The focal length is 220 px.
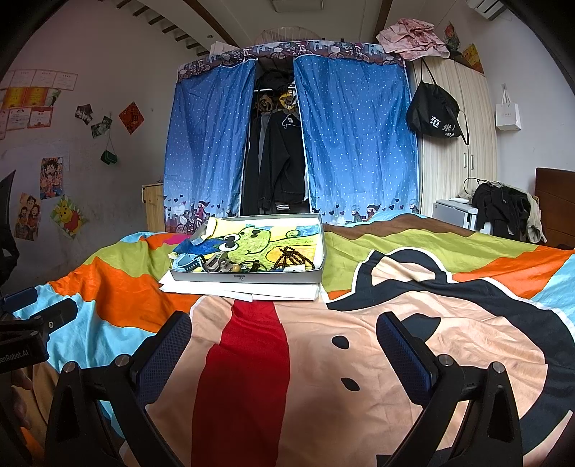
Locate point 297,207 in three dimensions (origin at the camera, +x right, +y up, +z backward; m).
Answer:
(0.087, 0.281, -1.431)

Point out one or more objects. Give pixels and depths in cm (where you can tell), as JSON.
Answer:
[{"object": "bright striped cartoon bedspread", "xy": [431, 323], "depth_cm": 30.6}, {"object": "dark strap", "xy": [190, 265], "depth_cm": 45.3}, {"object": "brown bead necklace", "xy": [293, 260]}, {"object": "shallow grey box", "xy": [248, 276], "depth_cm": 43.4}]

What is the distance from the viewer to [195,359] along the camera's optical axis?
268 millimetres

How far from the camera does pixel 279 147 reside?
119.7cm

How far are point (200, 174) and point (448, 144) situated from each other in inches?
63.04

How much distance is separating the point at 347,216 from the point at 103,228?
7.620 feet

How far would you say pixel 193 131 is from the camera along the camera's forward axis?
1227 mm

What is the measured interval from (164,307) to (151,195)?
5.248ft

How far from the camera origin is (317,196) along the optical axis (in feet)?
3.925

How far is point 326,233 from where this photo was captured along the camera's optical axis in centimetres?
59.0

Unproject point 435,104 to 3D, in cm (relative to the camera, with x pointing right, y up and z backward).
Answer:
(81.8, 78.5, -77.9)

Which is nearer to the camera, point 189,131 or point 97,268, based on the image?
point 97,268

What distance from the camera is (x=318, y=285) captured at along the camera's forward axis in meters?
0.456

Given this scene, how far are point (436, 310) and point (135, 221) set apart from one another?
280.9 cm

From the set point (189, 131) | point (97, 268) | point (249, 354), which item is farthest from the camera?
point (189, 131)

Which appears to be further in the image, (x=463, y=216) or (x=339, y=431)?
(x=463, y=216)

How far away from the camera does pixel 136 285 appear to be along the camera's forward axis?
1.517ft

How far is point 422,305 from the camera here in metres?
0.358
